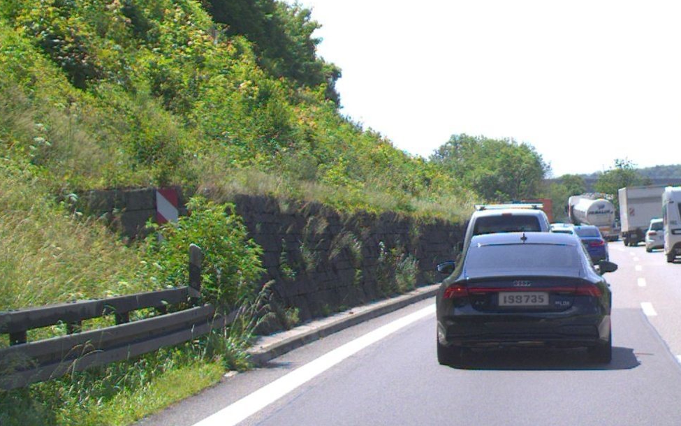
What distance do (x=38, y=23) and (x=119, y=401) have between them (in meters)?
19.9

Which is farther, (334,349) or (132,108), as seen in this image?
(132,108)

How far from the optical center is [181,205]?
27841 mm

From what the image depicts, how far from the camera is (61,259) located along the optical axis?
21.2 meters

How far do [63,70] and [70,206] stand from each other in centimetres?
865

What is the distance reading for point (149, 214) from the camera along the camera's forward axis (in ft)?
91.0

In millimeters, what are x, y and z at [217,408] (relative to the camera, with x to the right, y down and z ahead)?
(-998, 1584, 19519)

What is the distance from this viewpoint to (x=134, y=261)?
25.7 metres

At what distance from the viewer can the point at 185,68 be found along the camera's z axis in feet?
143

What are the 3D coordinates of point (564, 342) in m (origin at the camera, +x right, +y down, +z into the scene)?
(2.28, 1.31, 24.23)

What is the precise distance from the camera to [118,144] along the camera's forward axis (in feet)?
102

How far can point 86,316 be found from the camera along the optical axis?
19.8 m

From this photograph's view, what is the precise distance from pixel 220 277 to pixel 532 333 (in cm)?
343

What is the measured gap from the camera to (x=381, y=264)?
4299 cm

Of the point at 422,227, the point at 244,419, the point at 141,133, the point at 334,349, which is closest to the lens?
the point at 244,419

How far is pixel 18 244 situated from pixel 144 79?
13.9 metres

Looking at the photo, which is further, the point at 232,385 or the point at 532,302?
the point at 532,302

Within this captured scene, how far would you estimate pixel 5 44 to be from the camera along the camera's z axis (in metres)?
33.6

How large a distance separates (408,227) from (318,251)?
15.3 metres

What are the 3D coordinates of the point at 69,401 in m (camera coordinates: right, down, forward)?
(-1.97, 1.37, 17.49)

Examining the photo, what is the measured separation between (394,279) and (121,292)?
2129 centimetres

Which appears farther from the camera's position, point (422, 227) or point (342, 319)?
point (422, 227)

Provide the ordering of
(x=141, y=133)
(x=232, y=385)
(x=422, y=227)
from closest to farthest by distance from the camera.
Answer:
(x=232, y=385) → (x=141, y=133) → (x=422, y=227)
